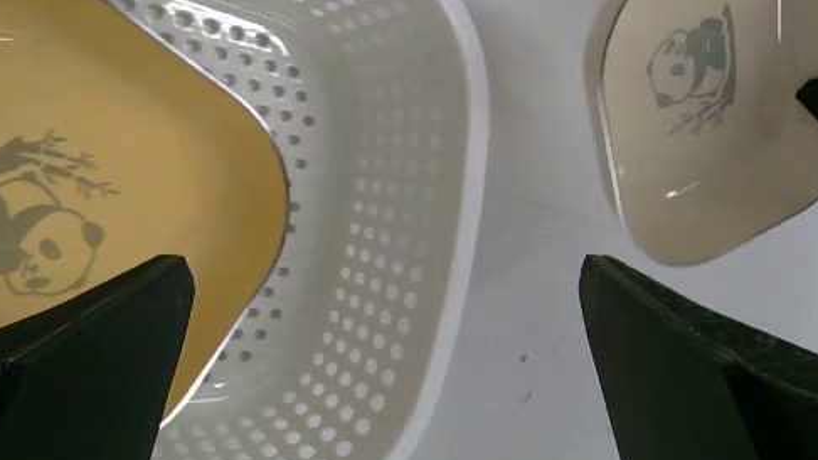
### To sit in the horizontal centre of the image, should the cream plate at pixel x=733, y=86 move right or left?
left

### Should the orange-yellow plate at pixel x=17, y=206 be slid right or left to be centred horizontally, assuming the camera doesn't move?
right

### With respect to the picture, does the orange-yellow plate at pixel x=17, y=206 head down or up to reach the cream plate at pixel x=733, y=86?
up

